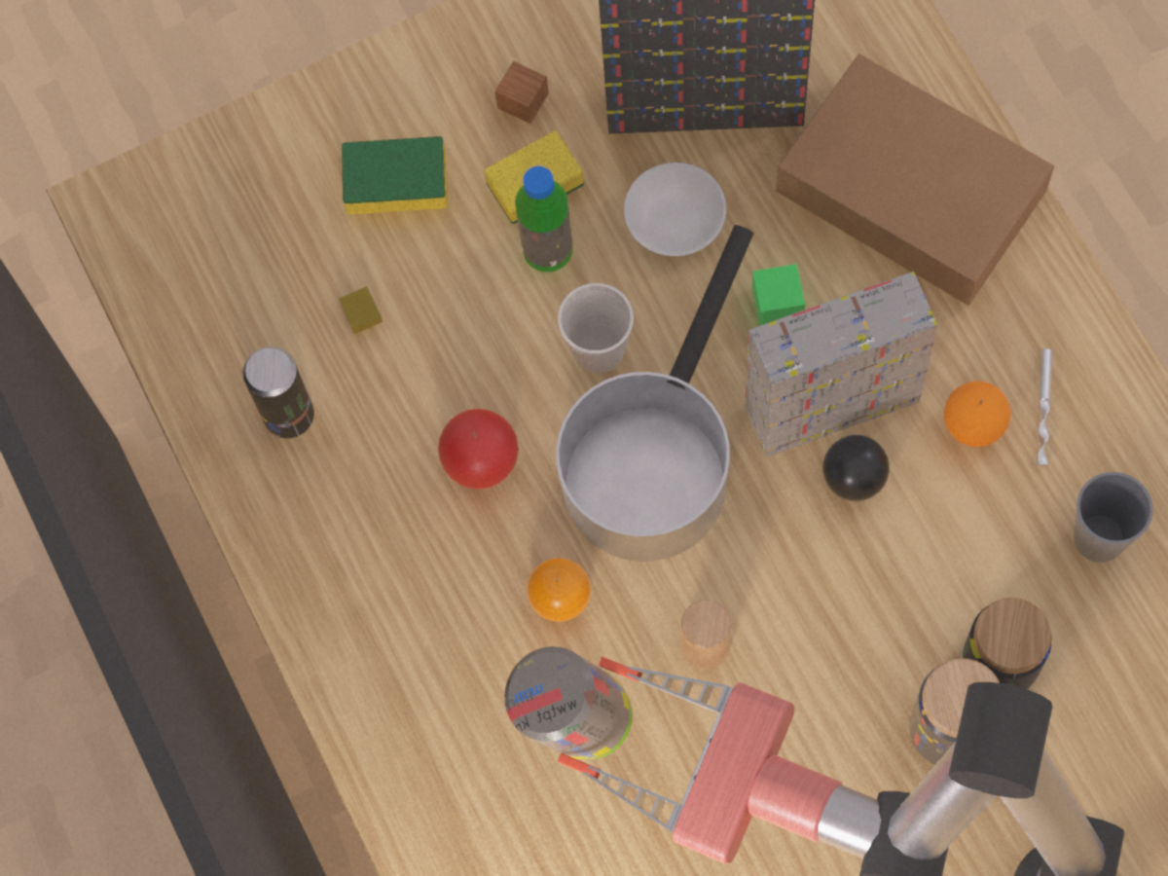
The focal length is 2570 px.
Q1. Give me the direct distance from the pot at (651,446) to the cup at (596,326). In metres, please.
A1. 0.14

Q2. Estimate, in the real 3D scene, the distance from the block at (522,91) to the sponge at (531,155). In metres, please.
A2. 0.07

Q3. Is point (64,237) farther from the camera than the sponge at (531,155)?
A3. Yes

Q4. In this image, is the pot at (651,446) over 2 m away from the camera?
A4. Yes

